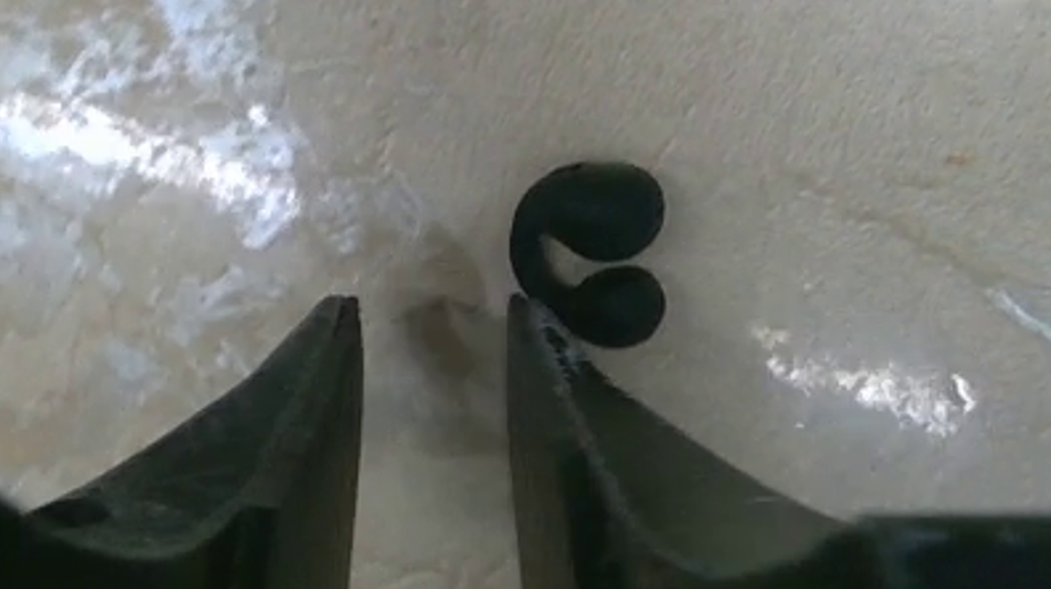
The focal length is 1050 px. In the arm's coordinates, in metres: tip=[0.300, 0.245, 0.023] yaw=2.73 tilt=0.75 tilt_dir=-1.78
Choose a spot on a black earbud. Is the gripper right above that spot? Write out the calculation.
Black earbud: pixel (601, 210)
Where the gripper would land: (447, 300)
Offset right in the picture ~ 0.023 m
Offset up in the picture ~ 0.015 m
Picture right, in the arm's axes = (cos(yaw), sin(yaw)) = (cos(2.73), sin(2.73)) = (-0.916, 0.400)
Picture up, in the arm's axes = (-sin(yaw), cos(yaw)) = (-0.400, -0.916)
Move = offset right * picture right + offset up * picture up = 0.023 * (-0.916, 0.400) + 0.015 * (-0.400, -0.916) = (-0.027, -0.005) m
Goal = tip + move = (0.300, 0.245) + (-0.027, -0.005) = (0.273, 0.240) m
Distance to move = sqrt((-0.027)**2 + (-0.005)**2) = 0.027 m
Lined up (within 0.02 m)? 0.027 >= 0.02, so no
